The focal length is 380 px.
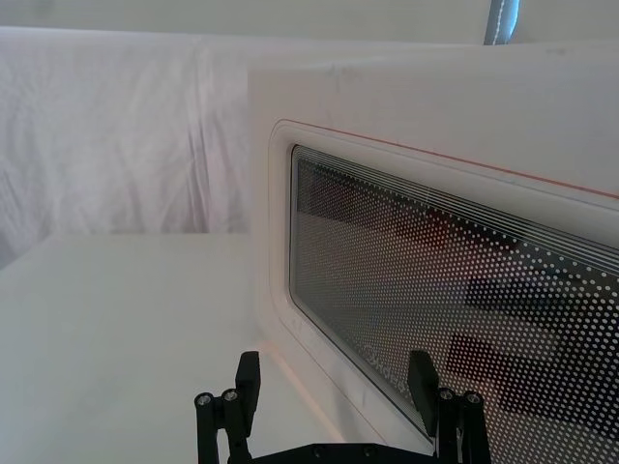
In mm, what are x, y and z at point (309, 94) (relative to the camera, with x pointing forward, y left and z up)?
(228, 2, 82)

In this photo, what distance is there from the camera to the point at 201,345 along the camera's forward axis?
374 millimetres

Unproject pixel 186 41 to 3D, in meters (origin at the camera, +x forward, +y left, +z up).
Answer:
(0.595, 0.197, 0.300)

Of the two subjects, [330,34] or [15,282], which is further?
[330,34]

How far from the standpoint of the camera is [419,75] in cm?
15.5

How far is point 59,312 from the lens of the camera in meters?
0.413

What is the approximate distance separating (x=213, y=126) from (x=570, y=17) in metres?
0.842

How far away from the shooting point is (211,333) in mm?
390

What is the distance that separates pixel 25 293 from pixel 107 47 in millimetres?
383

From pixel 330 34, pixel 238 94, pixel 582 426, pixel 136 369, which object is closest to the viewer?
pixel 582 426

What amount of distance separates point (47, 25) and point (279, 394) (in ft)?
2.896

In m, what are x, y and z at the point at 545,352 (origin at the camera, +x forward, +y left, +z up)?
(0.149, -0.091, -0.047)

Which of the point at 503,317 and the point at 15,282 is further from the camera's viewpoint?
the point at 15,282

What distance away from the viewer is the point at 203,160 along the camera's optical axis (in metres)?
0.655

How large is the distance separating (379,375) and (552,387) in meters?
0.105

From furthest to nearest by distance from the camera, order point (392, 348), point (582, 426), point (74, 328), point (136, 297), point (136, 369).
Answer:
point (136, 297) > point (74, 328) > point (136, 369) > point (392, 348) > point (582, 426)

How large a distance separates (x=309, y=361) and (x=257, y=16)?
2.558 feet

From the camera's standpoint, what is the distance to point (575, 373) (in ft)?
0.462

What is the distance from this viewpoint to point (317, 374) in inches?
11.69

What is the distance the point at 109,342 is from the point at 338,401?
0.786ft

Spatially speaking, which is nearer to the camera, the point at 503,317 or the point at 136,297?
the point at 503,317

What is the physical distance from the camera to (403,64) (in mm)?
165

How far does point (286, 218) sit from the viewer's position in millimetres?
296
